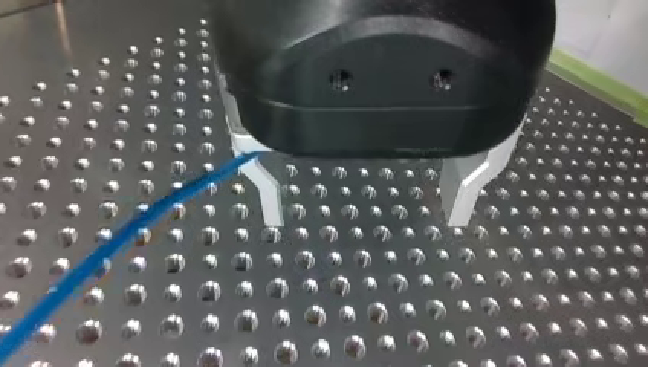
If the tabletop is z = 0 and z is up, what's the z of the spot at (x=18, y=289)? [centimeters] Relative to the tabletop, the height of the spot at (x=18, y=289) is 0.0 cm.
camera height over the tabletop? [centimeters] The lens's height over the tabletop is 17.3 cm.
